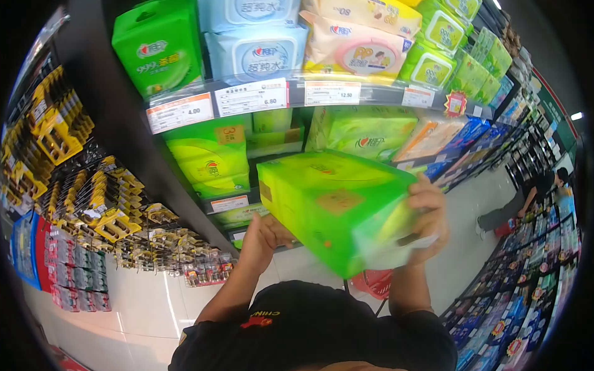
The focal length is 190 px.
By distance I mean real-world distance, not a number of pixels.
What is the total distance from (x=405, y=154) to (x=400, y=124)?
15.8cm

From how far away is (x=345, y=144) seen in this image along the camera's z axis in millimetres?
436

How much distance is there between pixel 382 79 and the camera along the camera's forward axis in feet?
0.879

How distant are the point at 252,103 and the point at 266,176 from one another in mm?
132

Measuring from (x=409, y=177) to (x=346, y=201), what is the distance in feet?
0.419

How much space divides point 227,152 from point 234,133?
4.9 centimetres

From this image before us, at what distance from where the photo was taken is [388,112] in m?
0.395

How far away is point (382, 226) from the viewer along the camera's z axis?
195 mm

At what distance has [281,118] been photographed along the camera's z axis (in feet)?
1.404

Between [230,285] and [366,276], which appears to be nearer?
[230,285]

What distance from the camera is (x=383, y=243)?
19.9cm

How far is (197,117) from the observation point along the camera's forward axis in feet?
0.712

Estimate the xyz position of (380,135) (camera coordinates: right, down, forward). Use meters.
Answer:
(0.207, -0.124, 0.439)

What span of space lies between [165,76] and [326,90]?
214 millimetres

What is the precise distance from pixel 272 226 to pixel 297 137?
249 mm

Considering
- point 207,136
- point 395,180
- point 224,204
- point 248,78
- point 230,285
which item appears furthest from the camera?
point 224,204

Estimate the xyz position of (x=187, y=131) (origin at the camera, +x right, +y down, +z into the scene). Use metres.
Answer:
(-0.159, -0.079, 0.242)

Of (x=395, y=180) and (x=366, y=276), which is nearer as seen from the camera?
(x=395, y=180)

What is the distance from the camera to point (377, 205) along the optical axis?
0.657 ft

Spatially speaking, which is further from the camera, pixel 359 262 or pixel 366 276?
pixel 366 276

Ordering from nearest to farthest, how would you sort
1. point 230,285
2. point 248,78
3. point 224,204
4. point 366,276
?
point 248,78 → point 230,285 → point 224,204 → point 366,276

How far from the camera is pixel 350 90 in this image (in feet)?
0.862

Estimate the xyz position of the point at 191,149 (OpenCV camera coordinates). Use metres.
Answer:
(-0.178, -0.061, 0.289)
